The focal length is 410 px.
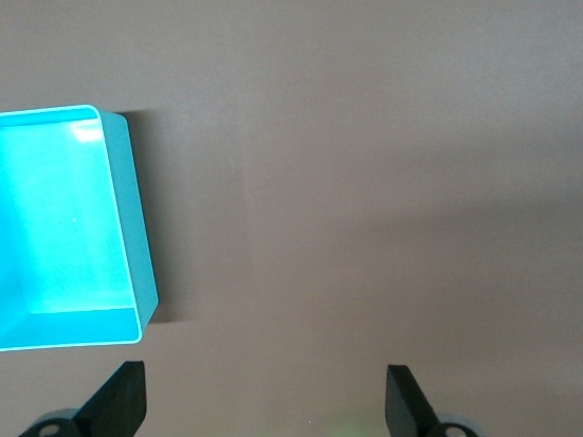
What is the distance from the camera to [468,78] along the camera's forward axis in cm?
57.6

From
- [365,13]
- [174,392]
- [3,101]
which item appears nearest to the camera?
[365,13]

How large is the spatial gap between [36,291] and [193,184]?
1.055ft

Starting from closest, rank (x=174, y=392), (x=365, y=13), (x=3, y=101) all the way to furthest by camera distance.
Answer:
(x=365, y=13) < (x=3, y=101) < (x=174, y=392)

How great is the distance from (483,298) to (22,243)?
2.419 feet

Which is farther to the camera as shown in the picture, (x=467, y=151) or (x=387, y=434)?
(x=387, y=434)

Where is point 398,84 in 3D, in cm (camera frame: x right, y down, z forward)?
(15.0, -18.8, 58.0)

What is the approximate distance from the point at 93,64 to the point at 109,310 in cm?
37.7

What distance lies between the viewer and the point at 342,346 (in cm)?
67.1

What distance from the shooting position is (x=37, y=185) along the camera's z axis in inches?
24.59

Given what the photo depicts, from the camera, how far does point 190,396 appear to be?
699mm

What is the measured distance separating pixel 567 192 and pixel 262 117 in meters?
0.465

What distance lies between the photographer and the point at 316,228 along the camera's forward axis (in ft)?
2.059

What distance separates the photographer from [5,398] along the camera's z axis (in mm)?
707

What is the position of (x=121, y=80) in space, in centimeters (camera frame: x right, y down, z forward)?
(-24.2, -19.5, 58.7)

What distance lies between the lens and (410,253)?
2.077 feet

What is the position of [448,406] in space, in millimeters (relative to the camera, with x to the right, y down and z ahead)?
(271, 326, 692)

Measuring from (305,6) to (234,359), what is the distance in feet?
1.797

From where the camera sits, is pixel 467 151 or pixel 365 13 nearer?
pixel 365 13

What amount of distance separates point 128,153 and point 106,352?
343mm

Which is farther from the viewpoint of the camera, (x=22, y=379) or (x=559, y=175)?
(x=22, y=379)

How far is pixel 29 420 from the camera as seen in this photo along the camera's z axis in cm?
71.6

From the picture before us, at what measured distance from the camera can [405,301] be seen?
0.651 m
